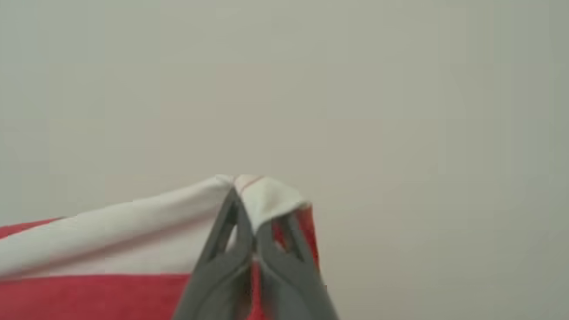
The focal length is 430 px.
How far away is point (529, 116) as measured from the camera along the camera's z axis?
0.306 m

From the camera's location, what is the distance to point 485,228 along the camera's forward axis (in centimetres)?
31.0

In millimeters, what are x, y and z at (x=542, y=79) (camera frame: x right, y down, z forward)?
(183, -57, 305)

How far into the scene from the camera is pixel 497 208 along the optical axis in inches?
12.15

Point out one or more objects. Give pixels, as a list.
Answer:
- white band [20,253]

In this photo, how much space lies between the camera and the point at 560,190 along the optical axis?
30.1cm

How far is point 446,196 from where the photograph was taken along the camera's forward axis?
31.6 centimetres

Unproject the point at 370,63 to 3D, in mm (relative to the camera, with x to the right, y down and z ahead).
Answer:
(66, -74, 331)

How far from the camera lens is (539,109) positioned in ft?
1.001

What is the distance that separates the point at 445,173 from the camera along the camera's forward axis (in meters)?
0.316

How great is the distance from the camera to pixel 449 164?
31.6 centimetres
